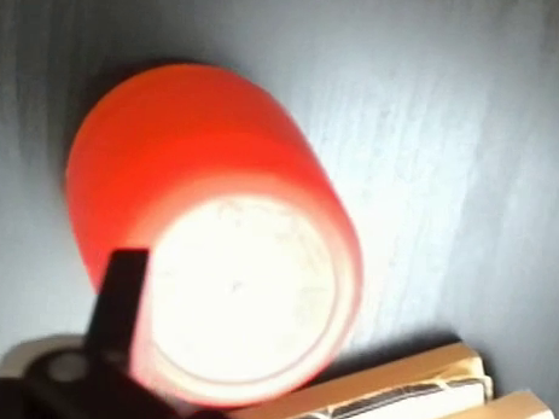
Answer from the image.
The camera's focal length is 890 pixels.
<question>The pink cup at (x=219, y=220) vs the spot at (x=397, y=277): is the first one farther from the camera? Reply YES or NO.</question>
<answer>NO</answer>
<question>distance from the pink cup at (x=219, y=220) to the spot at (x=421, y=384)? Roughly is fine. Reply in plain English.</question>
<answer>I get 0.14 m.</answer>
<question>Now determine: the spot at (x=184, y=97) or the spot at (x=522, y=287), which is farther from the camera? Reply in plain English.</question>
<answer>It's the spot at (x=522, y=287).</answer>
